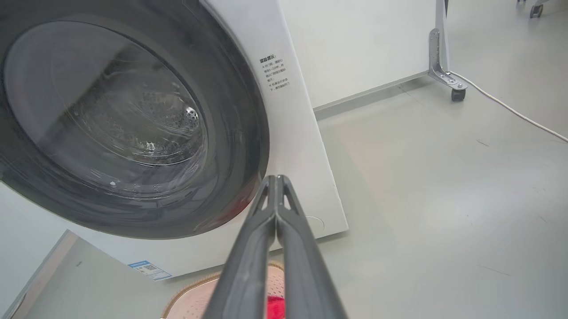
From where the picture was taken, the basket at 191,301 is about 462 mm away.
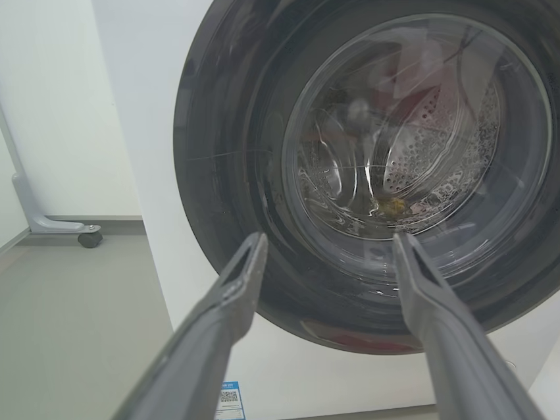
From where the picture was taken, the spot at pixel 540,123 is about 305 mm away.
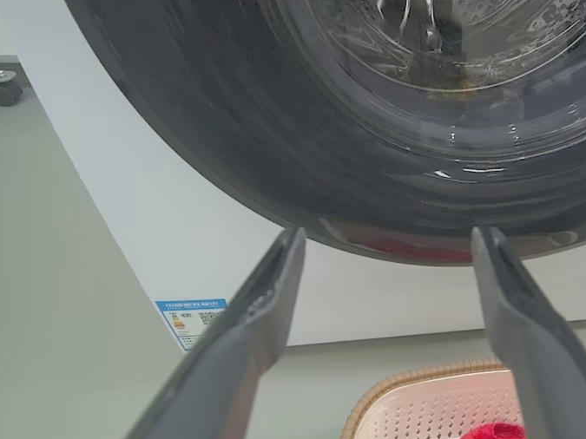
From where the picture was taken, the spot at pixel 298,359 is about 550 mm away.
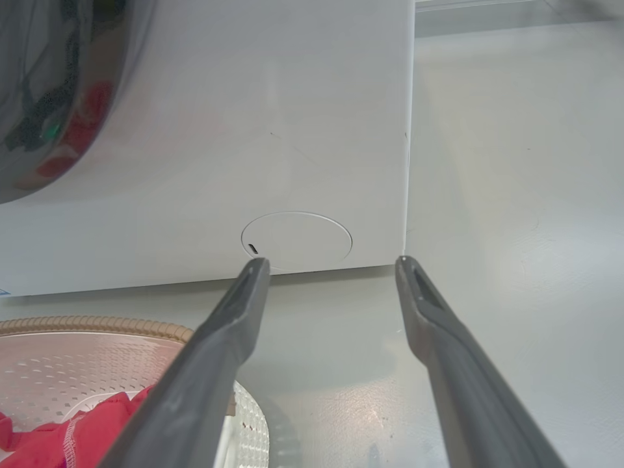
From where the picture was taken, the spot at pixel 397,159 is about 254 mm away.
